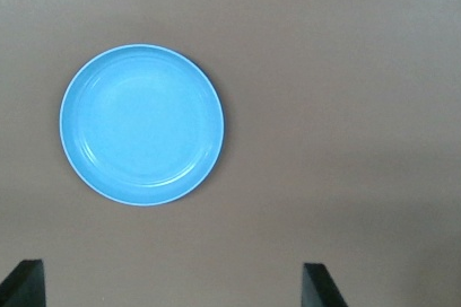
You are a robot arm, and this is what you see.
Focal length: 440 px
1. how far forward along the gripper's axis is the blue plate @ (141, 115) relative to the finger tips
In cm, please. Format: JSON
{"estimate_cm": 39.1}
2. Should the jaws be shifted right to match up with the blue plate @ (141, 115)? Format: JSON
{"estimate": false}
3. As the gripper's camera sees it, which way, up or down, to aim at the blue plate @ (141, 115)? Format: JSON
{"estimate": "up"}
